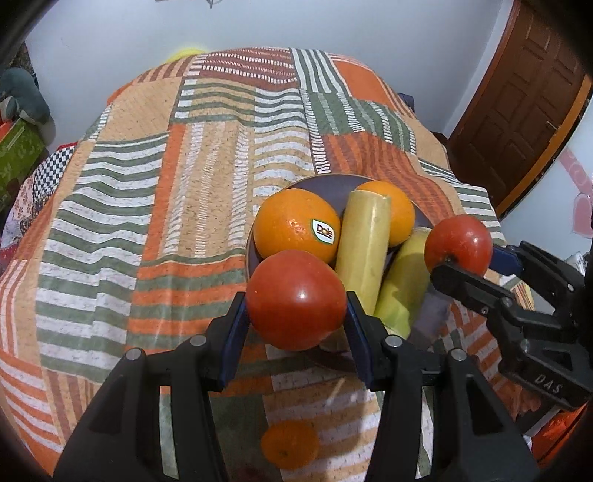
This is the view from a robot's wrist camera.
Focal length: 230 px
the cloth-covered table located at (x=185, y=185) z distance from camera (m): 0.214
the Dole sticker located at (x=323, y=232) z distance from camera (m): 0.152
the spot at (x=319, y=116) z distance from camera (m): 0.319
the red tomato located at (x=297, y=297) z distance from camera (m): 0.089
the spot at (x=294, y=422) z distance from camera (m): 0.117
the spot at (x=438, y=108) z distance from camera (m): 1.438
